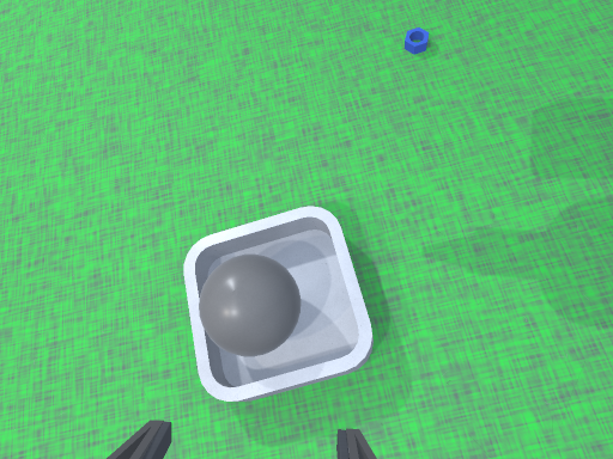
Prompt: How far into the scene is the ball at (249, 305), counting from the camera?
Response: About 222 mm.

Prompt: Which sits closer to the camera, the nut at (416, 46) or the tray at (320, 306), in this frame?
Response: The tray.

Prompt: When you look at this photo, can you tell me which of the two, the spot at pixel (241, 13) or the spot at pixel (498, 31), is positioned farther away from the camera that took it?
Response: The spot at pixel (241, 13).

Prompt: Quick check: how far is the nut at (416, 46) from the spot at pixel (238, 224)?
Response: About 183 mm.

